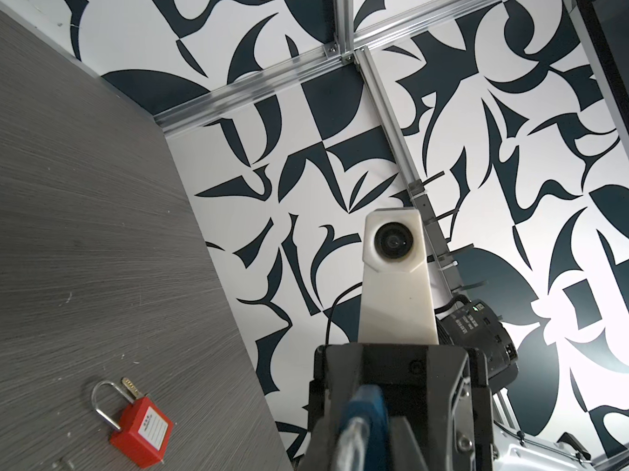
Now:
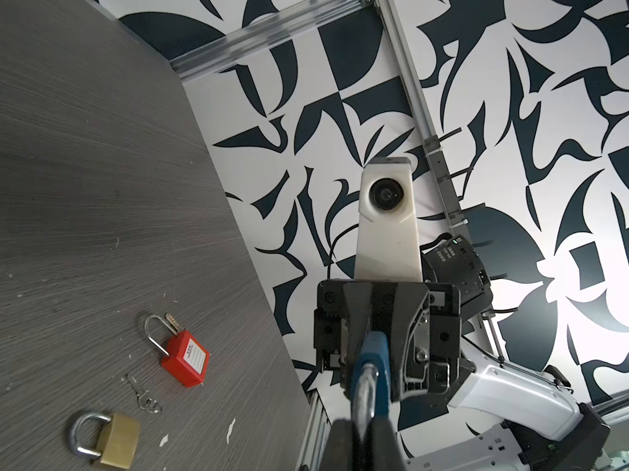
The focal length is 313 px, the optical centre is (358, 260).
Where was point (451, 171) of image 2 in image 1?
[437, 213]
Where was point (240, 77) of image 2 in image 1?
[224, 130]
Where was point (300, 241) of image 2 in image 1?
[285, 289]
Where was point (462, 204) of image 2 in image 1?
[450, 246]
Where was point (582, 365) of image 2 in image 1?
[590, 411]
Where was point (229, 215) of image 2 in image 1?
[208, 265]
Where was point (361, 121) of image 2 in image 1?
[345, 168]
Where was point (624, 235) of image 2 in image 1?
[615, 272]
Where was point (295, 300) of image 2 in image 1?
[281, 356]
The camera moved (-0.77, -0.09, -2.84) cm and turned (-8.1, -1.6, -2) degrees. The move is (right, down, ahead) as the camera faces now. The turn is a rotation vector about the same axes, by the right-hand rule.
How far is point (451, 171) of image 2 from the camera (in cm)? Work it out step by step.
Same point in image 1: (437, 213)
Lens distortion: small
Without the rotation = (437, 213) rotated by (8.1, 1.6, 2) degrees = (451, 169)
Shift in y = 169 - 171 = -2 px, too small to triangulate
Depth ~ 69.8 cm
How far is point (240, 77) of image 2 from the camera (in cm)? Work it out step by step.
Same point in image 1: (224, 130)
Lens distortion: small, but non-square pixels can throw off triangulation
Depth ~ 68.0 cm
